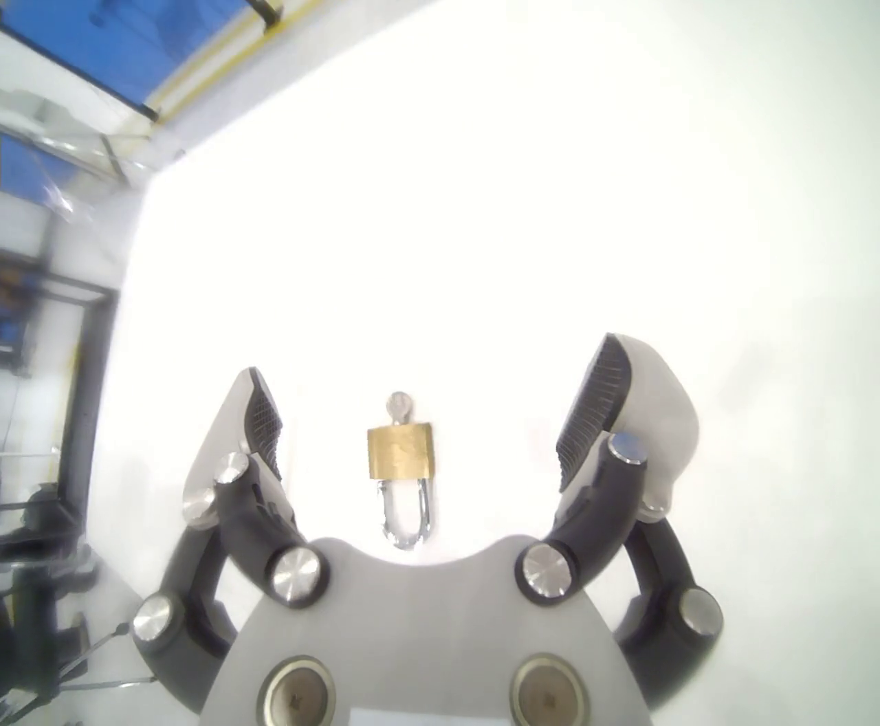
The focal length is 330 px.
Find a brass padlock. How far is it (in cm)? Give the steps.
Location: (401, 449)
Edges: (396, 392), (408, 549)
Size in the image = sqrt((408 - 396)^2 + (549 - 392)^2) = 157 px
True size ≈ 10.0 cm
Distance from the camera = focal length * true size / size in the image = 330 * 10.0 / 157 = 21.0 cm
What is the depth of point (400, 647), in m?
0.05
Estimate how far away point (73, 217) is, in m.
2.49
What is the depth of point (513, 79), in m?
0.22
